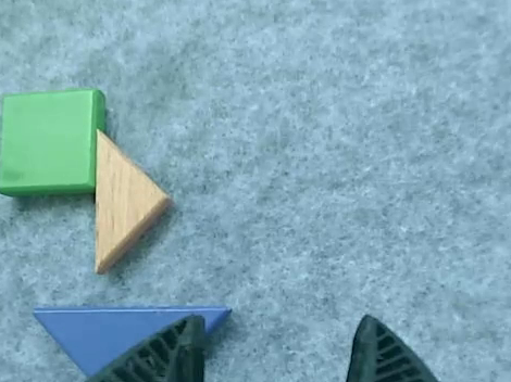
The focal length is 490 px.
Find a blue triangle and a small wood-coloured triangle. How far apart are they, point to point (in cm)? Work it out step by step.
Blue triangle: at (119, 329), depth ≈ 15.6 cm
Small wood-coloured triangle: at (125, 200), depth ≈ 16.1 cm
Offset in the image plane ≈ 4.2 cm
Depth offset = 16.1 - 15.6 = 0.5 cm
Distance = sqrt(offset in the image plane^2 + depth offset^2) = sqrt(4.2^2 + 0.5^2) = 4.2 cm
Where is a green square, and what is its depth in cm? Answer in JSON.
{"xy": [49, 140], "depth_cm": 16.7}
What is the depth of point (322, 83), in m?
0.16
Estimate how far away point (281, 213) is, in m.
0.16
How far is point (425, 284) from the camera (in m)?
0.15
